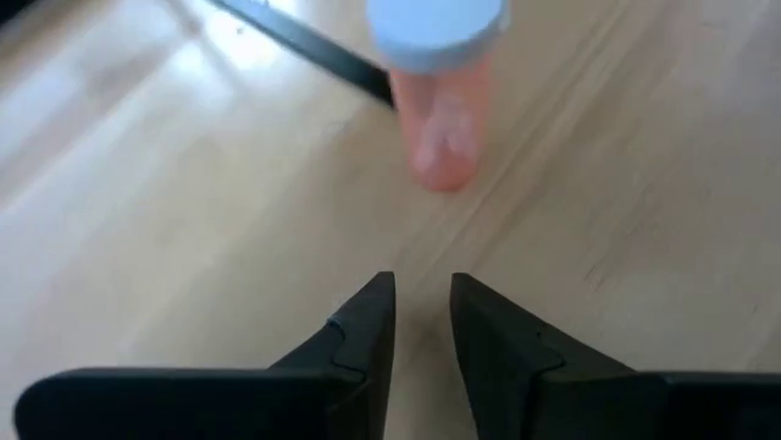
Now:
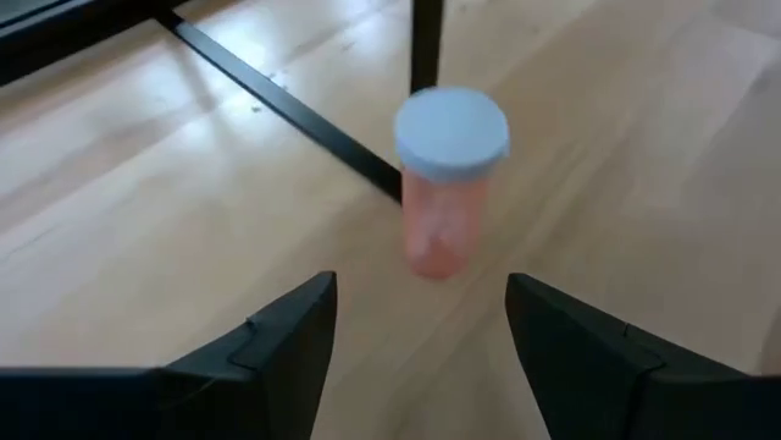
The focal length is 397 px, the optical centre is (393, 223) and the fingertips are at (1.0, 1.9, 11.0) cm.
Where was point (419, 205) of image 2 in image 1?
[413, 105]
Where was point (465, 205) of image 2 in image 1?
[463, 95]
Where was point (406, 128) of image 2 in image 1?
[381, 16]
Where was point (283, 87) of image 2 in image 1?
[266, 0]
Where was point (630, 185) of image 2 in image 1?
[671, 63]
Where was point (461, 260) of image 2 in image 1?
[472, 165]
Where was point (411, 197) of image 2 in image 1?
[404, 98]
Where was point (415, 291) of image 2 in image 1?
[425, 207]
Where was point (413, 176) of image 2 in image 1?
[401, 72]
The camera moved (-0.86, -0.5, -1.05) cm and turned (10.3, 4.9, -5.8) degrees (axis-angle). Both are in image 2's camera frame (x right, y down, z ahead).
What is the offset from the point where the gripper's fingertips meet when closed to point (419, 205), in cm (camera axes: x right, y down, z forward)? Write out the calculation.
Match in image 1: (413, 105)
Lens distortion: small
Without the rotation = (413, 105) rotated by (-10.3, -4.9, 5.8) degrees = (387, 180)
Shift in x = 387 - 419 = -32 px
Pixels from centre = 387 - 393 = -6 px
Depth = (focal length · move right - pixels from centre · move ahead) / shift = (397 · (-0.86) - (-6) · (-1.05)) / (-32) = (-341.42 - 6.3) / (-32) = -347.72 / (-32) = 10.9 cm
Right of the camera = (x - centre x) · depth / focal length = (419 - 393) · 10.9 / 397 = 0.7 cm
Down from the camera = (y - centre y) · depth / focal length = (205 - 223) · 10.9 / 397 = -0.5 cm
From the fingertips = (right, down, depth) - fingertips = (0.7, -0.5, 10.9) - (1.0, 1.9, 11.0) = (-0.3, -2.4, -0.1) cm
Would closing now pinch that exact spot? no
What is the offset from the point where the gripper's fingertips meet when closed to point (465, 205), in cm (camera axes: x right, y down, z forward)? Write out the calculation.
Match in image 1: (463, 95)
Lens distortion: small
Without the rotation = (463, 95) rotated by (-10.3, -4.9, 5.8) degrees = (435, 177)
Shift in x = 435 - 465 = -30 px
Pixels from centre = 435 - 393 = 42 px
Depth = (focal length · move right - pixels from centre · move ahead) / shift = (397 · (-0.86) - 42 · (-1.05)) / (-30) = (-341.42 - (-44.1)) / (-30) = -297.32 / (-30) = 9.9 cm
Right of the camera = (x - centre x) · depth / focal length = (465 - 393) · 9.9 / 397 = 1.8 cm
Down from the camera = (y - centre y) · depth / focal length = (205 - 223) · 9.9 / 397 = -0.4 cm
From the fingertips = (right, down, depth) - fingertips = (1.8, -0.4, 9.9) - (1.0, 1.9, 11.0) = (0.8, -2.3, -1.1) cm
Would closing now pinch that exact spot? no
